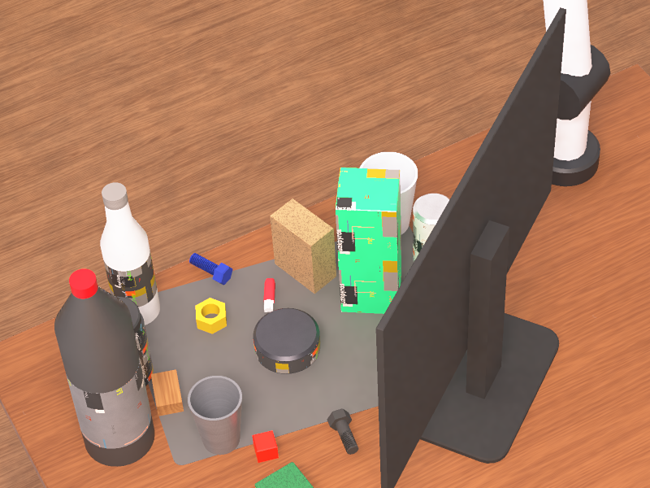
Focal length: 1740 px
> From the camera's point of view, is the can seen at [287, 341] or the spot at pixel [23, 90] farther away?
The spot at pixel [23, 90]
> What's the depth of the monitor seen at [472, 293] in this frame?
Approximately 2.0 metres
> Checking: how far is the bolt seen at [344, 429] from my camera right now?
Approximately 2.1 metres
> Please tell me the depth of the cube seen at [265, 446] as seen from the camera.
Approximately 2.1 metres
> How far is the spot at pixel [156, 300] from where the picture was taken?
Approximately 2.3 metres
